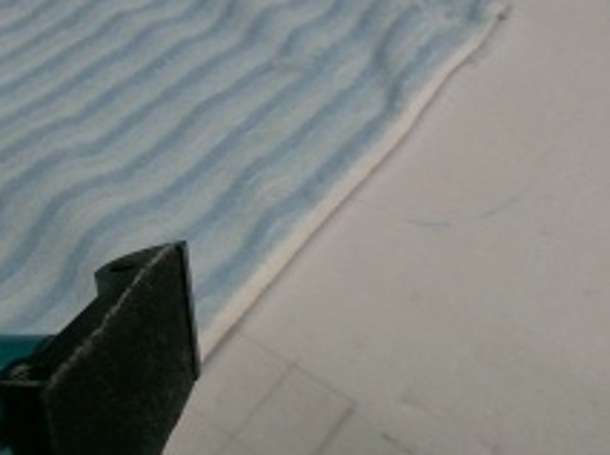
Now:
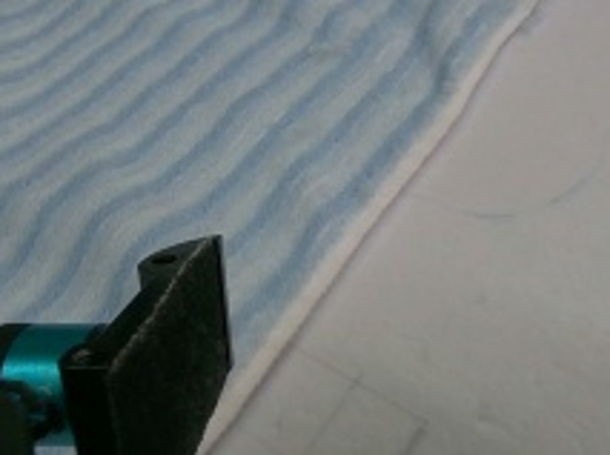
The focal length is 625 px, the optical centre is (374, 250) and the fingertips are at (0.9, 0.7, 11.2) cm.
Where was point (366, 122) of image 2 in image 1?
[321, 132]
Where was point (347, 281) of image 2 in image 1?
[292, 274]
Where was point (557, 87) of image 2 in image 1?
[498, 113]
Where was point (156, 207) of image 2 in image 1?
[115, 196]
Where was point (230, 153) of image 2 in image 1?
[191, 151]
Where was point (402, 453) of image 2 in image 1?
[331, 430]
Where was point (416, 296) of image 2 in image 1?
[355, 290]
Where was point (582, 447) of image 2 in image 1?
[496, 431]
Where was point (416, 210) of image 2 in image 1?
[361, 214]
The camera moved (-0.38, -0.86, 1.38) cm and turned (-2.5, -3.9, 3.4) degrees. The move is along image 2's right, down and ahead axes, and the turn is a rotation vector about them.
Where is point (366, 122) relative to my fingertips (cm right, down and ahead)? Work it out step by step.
In image 1: (321, 132)
Lens distortion: small
Corrected for the turn = (321, 132) rotated by (2.5, 3.9, -3.4) degrees = (356, 106)
Shift in y = 106 - 122 = -16 px
Pixels from centre = 106 - 250 = -144 px
Depth = (focal length * move down - pixels from centre * move ahead) / shift = (625 * (-0.86) - (-144) * 1.38) / (-16) = (-537.5 - (-198.72)) / (-16) = -338.78 / (-16) = 21.2 cm
Right of the camera = (x - centre x) * depth / focal length = (366 - 374) * 21.2 / 625 = -0.3 cm
Down from the camera = (y - centre y) * depth / focal length = (122 - 250) * 21.2 / 625 = -4.3 cm
Offset = (right, down, depth) - fingertips = (-0.3, -4.3, 21.2) - (0.9, 0.7, 11.2) = (-1.2, -5.0, 10.0) cm
Between the fingers? no
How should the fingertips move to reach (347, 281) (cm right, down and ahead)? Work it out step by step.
In image 1: (292, 274)
Lens distortion: small
Corrected for the turn = (292, 274) rotated by (2.5, 3.9, -3.4) degrees = (336, 250)
Shift in y = 250 - 281 = -31 px
Pixels from centre = 250 - 250 = 0 px
Depth = (focal length * move down - pixels from centre * move ahead) / shift = (625 * (-0.86) - 0 * 1.38) / (-31) = (-537.5 - 0) / (-31) = -537.5 / (-31) = 17.3 cm
Right of the camera = (x - centre x) * depth / focal length = (347 - 374) * 17.3 / 625 = -0.7 cm
Down from the camera = (y - centre y) * depth / focal length = (281 - 250) * 17.3 / 625 = 0.9 cm
Offset = (right, down, depth) - fingertips = (-0.7, 0.9, 17.3) - (0.9, 0.7, 11.2) = (-1.6, 0.2, 6.1) cm
Between the fingers? no
